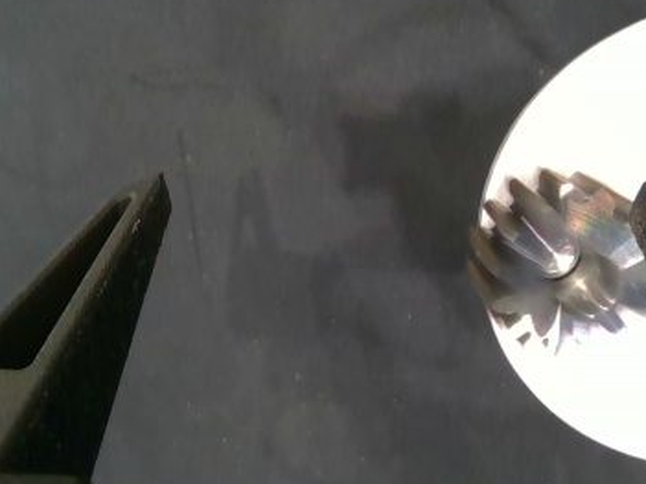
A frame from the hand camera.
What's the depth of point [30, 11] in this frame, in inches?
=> 7.2 in
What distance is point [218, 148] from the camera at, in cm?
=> 18.3 cm
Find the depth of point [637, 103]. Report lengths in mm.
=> 159 mm
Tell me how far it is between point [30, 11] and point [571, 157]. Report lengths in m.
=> 0.167 m
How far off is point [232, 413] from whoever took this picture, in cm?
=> 20.1 cm
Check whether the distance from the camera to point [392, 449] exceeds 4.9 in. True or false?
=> true
